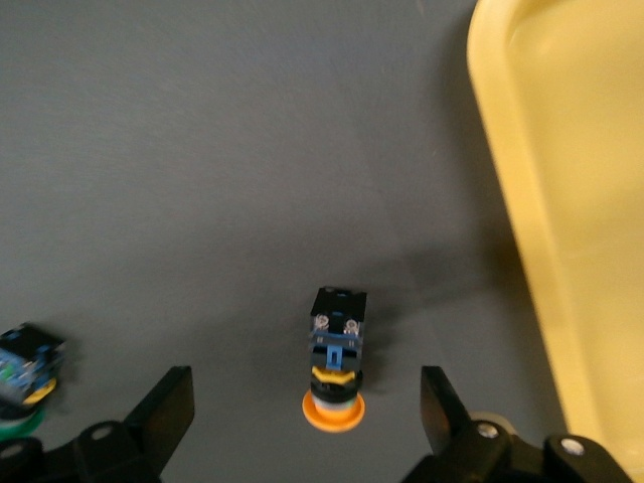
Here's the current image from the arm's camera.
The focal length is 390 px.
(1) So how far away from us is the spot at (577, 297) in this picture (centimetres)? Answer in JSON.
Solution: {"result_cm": 22.0}
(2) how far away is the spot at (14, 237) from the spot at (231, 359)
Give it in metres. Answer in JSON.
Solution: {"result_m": 0.165}
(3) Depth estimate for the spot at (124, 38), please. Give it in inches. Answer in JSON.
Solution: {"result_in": 8.0}
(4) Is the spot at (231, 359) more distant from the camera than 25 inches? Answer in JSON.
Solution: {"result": false}
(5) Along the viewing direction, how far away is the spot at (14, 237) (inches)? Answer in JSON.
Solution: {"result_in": 10.0}
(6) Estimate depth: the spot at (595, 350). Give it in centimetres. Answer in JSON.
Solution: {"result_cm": 23.0}
